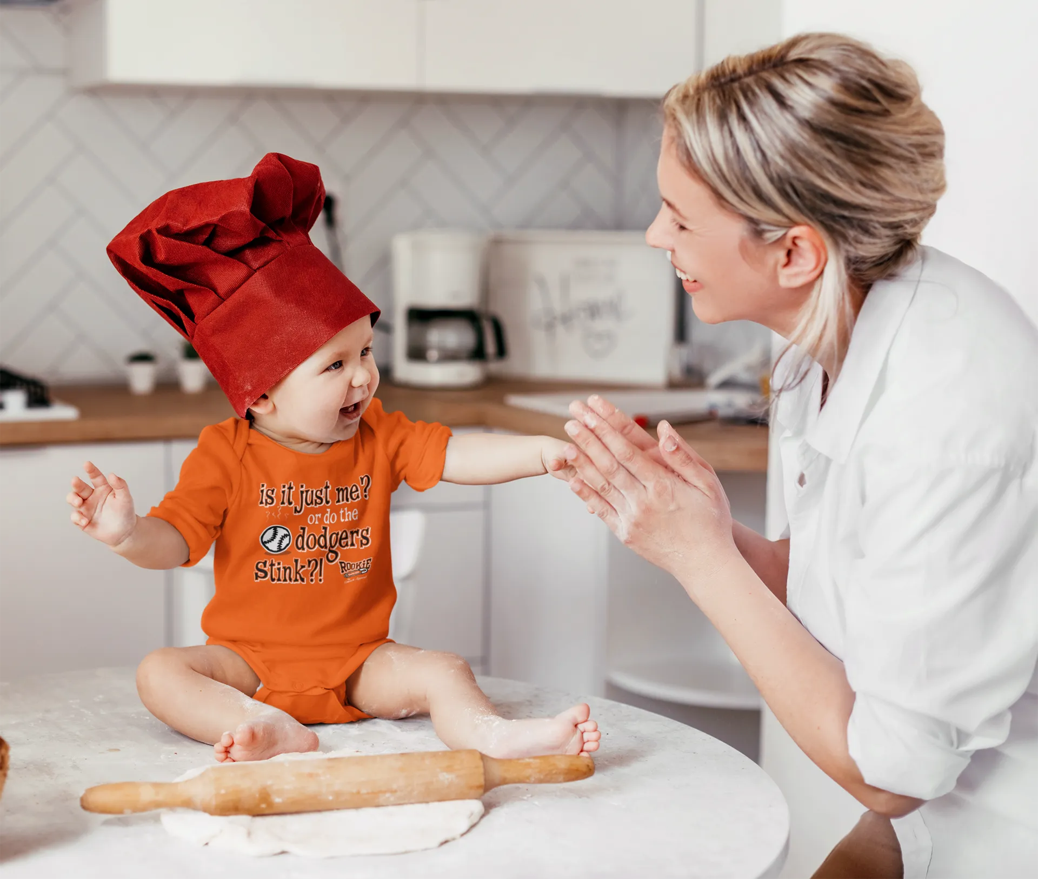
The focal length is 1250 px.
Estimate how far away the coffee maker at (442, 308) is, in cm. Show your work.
Edge pixels: (448, 230), (448, 386)
True span: about 35.0 cm
Span in pixels = 386 - 230 = 156 px
Distance = focal length * true span / span in pixels = 1250 * 35.0 / 156 = 280.4 cm
